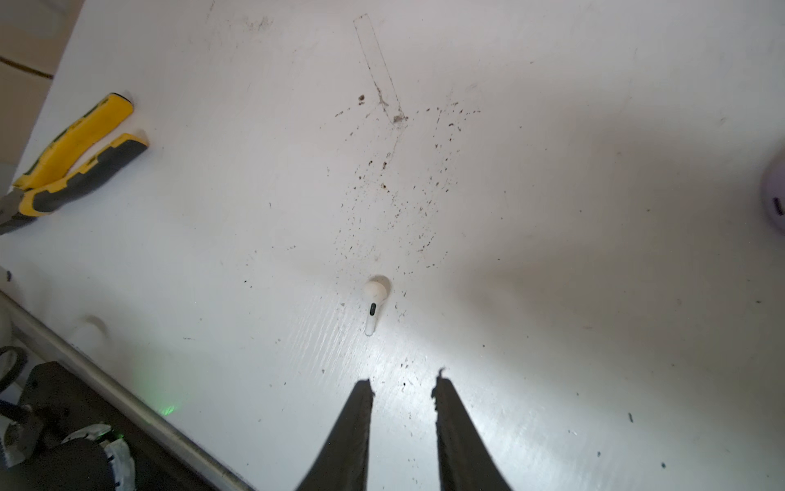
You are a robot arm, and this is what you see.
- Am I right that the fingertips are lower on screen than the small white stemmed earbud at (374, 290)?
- yes
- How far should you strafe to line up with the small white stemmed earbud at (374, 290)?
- left 1.5cm
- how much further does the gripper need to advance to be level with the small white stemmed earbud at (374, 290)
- about 8.1cm
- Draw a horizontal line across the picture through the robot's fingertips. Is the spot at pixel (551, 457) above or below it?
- below
